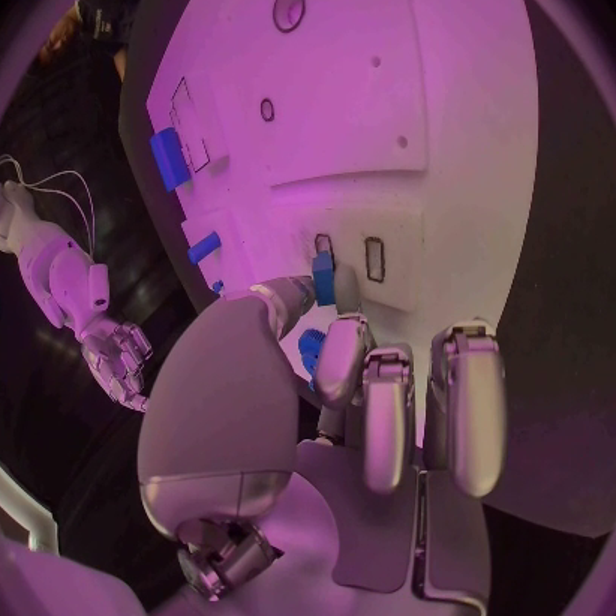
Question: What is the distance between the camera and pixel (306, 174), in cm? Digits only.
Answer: 11.5

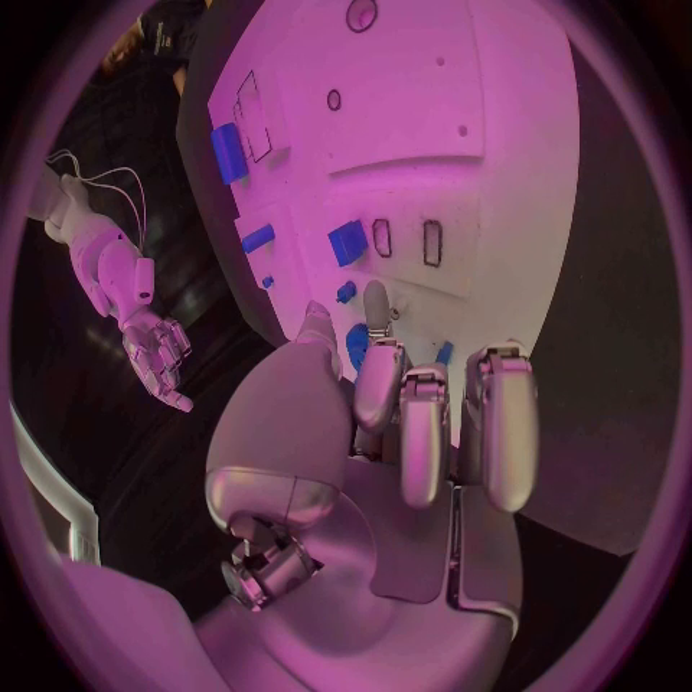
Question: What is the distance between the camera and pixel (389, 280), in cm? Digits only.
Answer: 15.5

